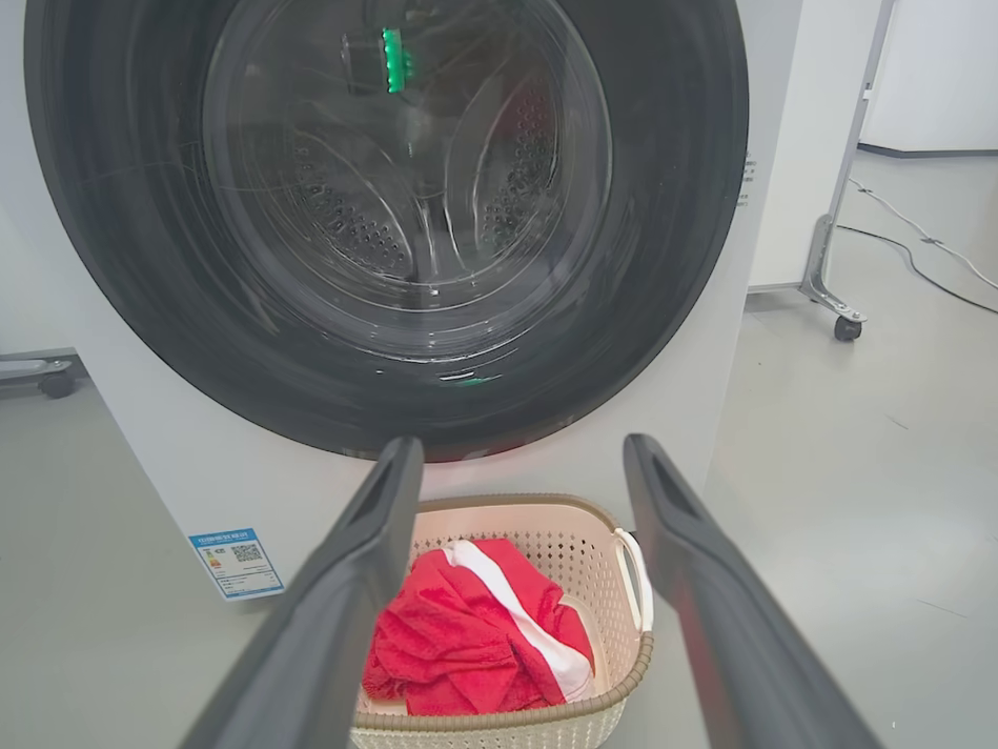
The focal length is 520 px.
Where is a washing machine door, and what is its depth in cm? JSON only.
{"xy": [387, 213], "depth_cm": 44.8}
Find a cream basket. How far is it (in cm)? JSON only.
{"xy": [576, 538], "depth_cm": 54.7}
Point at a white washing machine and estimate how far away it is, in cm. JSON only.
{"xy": [186, 465], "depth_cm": 48.2}
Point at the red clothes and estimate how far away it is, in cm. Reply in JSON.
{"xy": [461, 645], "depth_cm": 43.2}
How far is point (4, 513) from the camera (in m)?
0.753
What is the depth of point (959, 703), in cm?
47.9
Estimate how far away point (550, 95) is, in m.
0.393
